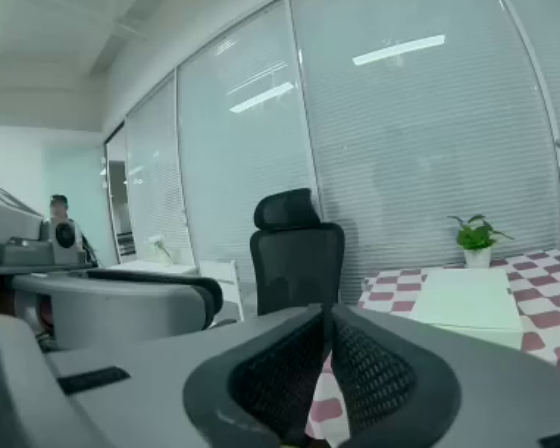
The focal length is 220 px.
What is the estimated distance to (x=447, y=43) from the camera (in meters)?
0.591

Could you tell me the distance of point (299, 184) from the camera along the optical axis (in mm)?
1102

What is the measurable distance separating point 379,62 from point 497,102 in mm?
553

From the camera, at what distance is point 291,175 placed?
1117 mm

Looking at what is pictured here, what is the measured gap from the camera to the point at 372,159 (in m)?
0.893

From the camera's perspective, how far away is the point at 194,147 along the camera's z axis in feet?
4.994

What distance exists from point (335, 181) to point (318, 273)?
0.436m

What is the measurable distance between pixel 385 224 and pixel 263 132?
31.70 inches

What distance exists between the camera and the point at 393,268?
0.926 metres

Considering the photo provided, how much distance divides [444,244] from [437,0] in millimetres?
1162

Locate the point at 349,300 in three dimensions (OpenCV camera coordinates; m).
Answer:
(0.338, 0.396, 1.075)

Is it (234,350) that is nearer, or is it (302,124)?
(234,350)

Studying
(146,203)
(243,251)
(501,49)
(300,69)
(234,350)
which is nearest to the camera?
(234,350)

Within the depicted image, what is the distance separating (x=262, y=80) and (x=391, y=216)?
103.4cm

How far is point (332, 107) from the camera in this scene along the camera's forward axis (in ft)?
3.110

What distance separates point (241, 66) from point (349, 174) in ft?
3.204

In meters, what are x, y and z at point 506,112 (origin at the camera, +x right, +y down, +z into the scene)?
(0.889, -0.429, 0.529)

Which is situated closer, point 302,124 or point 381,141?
point 381,141

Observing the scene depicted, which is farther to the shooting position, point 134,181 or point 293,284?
point 134,181

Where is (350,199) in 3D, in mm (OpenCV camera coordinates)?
(324, -113, 984)

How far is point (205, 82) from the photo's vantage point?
140.0 cm

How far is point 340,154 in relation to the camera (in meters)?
0.972

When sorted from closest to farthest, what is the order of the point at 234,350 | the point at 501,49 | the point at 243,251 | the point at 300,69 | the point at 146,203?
the point at 234,350 < the point at 501,49 < the point at 300,69 < the point at 243,251 < the point at 146,203
